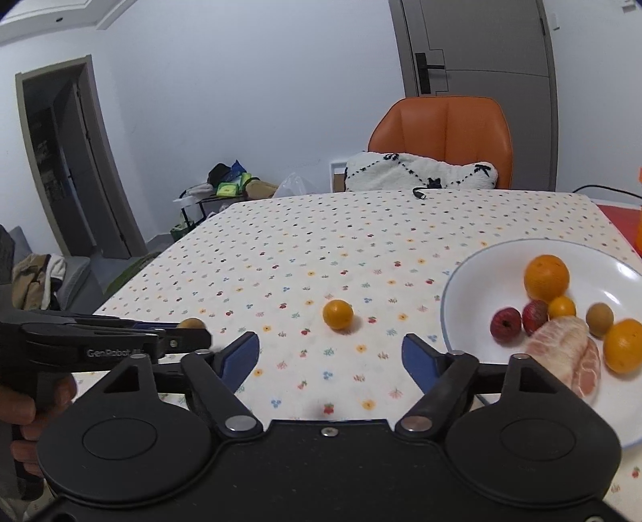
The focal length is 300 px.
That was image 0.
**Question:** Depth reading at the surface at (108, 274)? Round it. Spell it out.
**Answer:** Two hundred thirty-six centimetres.

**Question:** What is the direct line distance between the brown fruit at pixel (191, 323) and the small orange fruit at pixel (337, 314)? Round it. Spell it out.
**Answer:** Twelve centimetres.

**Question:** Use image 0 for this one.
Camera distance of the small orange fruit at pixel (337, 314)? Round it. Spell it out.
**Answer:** Twenty-four centimetres.

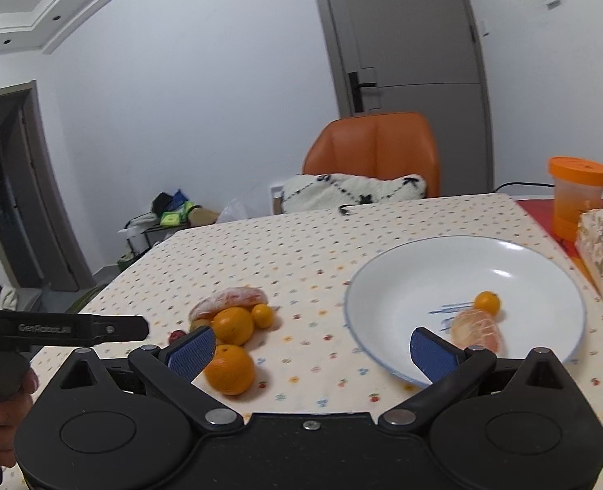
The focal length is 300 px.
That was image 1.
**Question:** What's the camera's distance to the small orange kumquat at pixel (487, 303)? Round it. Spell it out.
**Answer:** Twenty-one centimetres.

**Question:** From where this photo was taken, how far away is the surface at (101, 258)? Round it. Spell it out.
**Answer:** Two hundred forty-six centimetres.

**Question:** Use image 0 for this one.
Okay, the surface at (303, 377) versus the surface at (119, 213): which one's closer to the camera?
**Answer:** The surface at (303, 377).

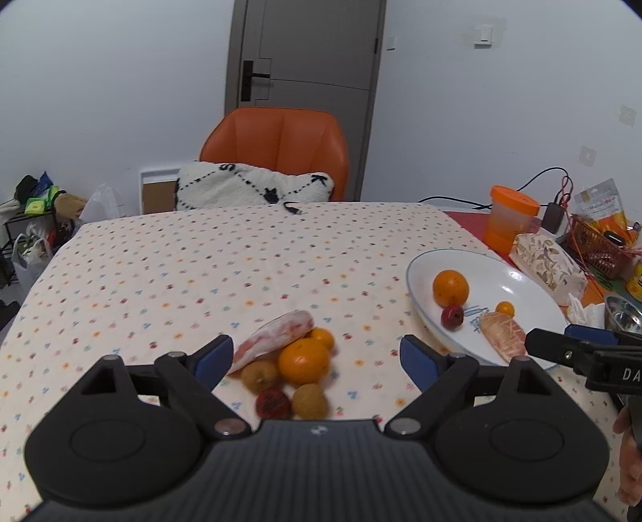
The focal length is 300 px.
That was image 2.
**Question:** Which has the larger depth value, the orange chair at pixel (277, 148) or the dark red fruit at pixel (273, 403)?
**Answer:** The orange chair.

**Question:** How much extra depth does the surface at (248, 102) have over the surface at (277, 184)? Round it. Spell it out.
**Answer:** Fifty-seven centimetres.

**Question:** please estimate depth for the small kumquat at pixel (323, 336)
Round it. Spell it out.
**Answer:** Twenty-four centimetres.

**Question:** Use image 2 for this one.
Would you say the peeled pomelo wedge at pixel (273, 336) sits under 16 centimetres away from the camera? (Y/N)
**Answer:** N.

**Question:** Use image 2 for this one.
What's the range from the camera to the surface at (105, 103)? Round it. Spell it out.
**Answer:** One hundred twelve centimetres.

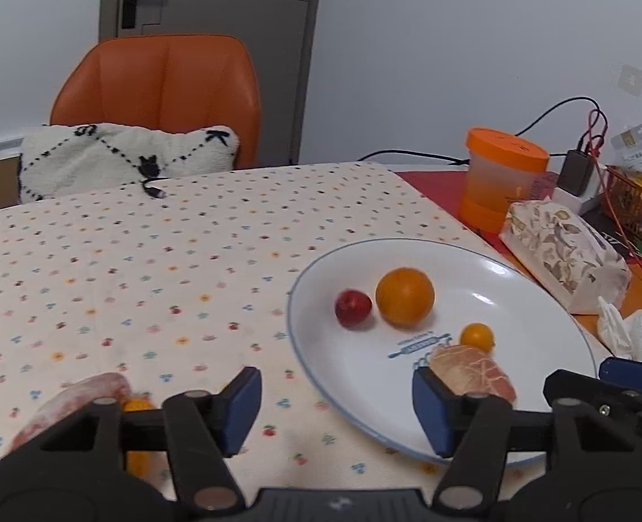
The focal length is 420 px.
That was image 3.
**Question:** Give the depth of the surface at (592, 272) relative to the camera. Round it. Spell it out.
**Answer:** Thirty-two centimetres.

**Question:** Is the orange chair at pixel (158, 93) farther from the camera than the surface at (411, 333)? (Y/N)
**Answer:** Y.

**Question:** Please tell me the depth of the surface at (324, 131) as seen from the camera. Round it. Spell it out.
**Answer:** One hundred sixty-eight centimetres.

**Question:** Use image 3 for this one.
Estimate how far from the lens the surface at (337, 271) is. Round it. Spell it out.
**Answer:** Thirty centimetres.

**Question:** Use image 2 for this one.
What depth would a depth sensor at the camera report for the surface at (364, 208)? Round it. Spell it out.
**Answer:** Fifty-six centimetres.

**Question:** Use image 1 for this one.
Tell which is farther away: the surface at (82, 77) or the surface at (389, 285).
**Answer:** The surface at (82, 77).

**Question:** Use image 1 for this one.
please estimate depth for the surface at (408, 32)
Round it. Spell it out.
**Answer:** One hundred thirty-two centimetres.

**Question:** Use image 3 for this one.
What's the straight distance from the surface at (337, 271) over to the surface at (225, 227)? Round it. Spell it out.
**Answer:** Fifteen centimetres.

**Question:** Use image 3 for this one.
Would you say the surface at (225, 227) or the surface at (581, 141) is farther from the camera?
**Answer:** The surface at (581, 141).

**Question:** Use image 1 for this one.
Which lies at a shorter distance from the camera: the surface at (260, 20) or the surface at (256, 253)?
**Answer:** The surface at (256, 253).

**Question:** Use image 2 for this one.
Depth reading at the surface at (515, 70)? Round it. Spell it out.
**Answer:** Seventy-one centimetres.

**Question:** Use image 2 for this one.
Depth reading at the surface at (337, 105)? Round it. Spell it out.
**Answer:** One hundred fifty-nine centimetres.

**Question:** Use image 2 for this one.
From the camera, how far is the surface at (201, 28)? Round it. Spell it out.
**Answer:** One hundred ten centimetres.

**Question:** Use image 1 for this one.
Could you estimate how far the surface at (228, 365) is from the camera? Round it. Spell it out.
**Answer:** Twenty-one centimetres.

